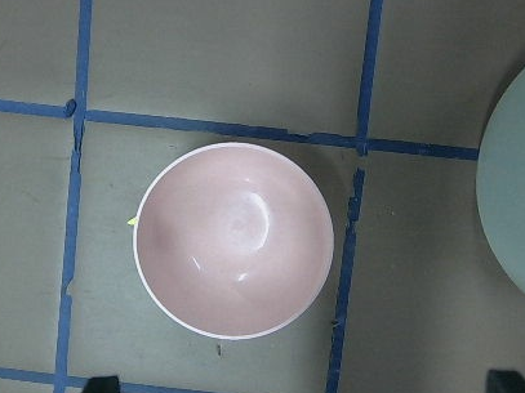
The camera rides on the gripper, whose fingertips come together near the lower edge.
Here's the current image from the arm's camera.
What vertical jog, in the tool frame, puts the fingertips in line with the pot @ (512, 200)?
Answer:
1.3 centimetres up
so is the pot @ (512, 200) left of the tool tip or what
Answer:
no
How far in front of the end effector tip, along its axis, is the pot @ (512, 200)?
Answer:
about 25.8 centimetres
